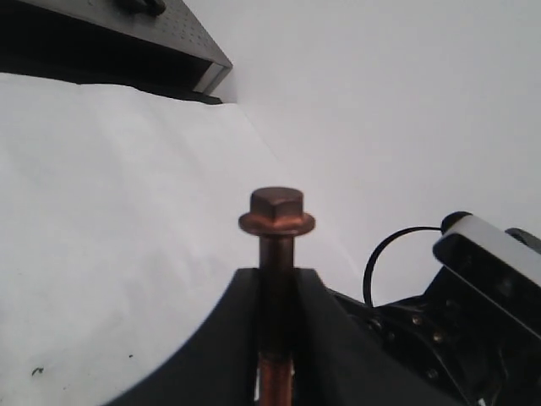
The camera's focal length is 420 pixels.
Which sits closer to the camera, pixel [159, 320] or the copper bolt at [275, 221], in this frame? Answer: the copper bolt at [275, 221]
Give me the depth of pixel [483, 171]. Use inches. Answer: 26.1 inches
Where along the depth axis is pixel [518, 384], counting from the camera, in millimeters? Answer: 216 millimeters
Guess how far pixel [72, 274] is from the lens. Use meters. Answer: 0.351 meters
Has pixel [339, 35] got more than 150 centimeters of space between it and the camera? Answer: no
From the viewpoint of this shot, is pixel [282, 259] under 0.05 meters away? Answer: no
